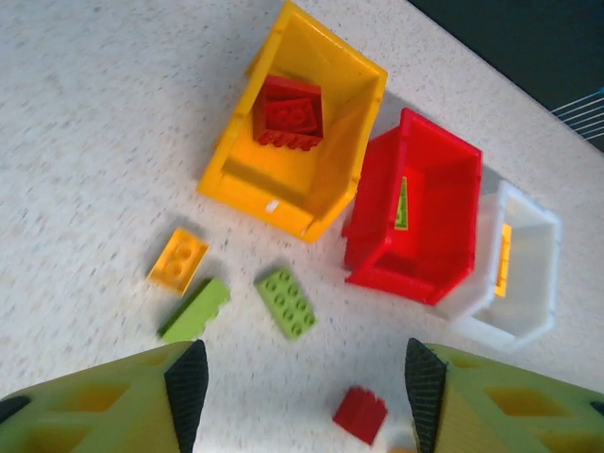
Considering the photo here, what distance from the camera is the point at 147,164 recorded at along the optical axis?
1.051 ft

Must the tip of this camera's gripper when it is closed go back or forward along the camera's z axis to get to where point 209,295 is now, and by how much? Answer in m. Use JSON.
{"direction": "forward", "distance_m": 0.205}

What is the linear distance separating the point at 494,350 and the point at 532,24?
451mm

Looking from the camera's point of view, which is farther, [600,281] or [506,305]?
[600,281]

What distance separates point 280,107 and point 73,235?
8.55 inches

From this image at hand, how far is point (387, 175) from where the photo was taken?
1.209ft

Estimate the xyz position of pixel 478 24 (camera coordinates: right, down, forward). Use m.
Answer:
(0.254, -0.290, 0.522)

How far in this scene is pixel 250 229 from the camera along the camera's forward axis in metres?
0.36

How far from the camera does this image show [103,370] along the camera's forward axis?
0.237 feet

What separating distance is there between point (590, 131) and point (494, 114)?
0.25m

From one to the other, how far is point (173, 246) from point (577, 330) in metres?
0.64

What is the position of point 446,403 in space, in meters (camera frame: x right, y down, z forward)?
(0.028, 0.034, 0.071)

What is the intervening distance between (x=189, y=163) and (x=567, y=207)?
2.079ft

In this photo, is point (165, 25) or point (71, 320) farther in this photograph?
point (165, 25)

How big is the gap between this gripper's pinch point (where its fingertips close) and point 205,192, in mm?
241

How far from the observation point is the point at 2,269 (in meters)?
0.26

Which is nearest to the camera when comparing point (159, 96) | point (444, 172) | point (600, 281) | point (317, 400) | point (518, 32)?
point (159, 96)

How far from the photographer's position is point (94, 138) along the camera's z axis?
11.96 inches

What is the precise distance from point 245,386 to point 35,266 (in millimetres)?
198

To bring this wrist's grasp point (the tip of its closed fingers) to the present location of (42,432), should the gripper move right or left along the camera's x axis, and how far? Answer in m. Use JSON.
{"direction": "left", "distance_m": 0.042}

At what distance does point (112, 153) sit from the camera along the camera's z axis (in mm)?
309

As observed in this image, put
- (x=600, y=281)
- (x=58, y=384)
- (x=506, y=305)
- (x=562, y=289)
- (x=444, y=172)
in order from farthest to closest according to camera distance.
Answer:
1. (x=600, y=281)
2. (x=562, y=289)
3. (x=506, y=305)
4. (x=444, y=172)
5. (x=58, y=384)

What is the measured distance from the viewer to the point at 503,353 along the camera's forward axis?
0.50m

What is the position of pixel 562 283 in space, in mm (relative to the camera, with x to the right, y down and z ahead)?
(421, 93, 588)

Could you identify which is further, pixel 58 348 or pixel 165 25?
pixel 165 25

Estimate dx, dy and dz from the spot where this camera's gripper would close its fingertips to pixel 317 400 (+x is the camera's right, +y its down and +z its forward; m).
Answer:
(0.014, 0.139, 0.270)

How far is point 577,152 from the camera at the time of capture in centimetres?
66.9
